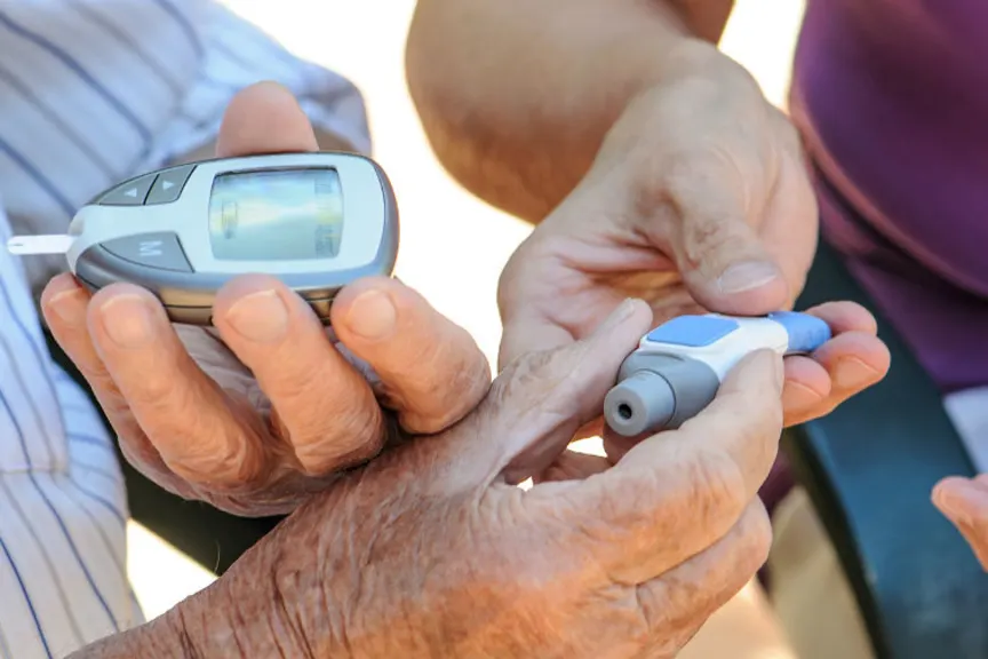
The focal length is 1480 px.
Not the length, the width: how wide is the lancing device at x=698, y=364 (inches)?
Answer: Around 1.0 inches
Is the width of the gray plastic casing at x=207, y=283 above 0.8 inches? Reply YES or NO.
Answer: YES
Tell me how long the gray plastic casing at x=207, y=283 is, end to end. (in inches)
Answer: Around 3.5 inches
